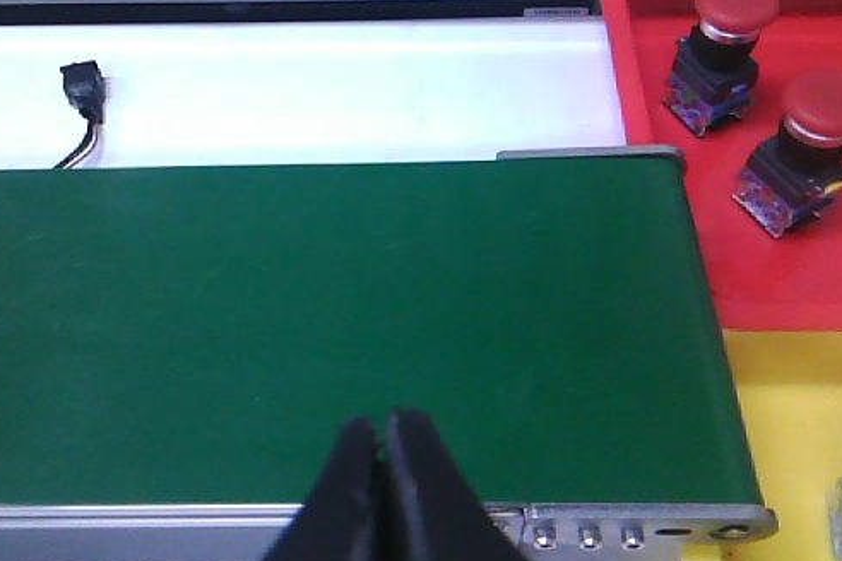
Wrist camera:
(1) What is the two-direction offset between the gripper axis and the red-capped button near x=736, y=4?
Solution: Move 6.4in right and 1.5in up.
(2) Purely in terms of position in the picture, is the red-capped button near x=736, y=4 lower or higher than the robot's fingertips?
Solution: In the picture, the red-capped button near x=736, y=4 appears higher than the robot's fingertips.
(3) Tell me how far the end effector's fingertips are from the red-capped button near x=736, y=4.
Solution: I estimate 14.1in.
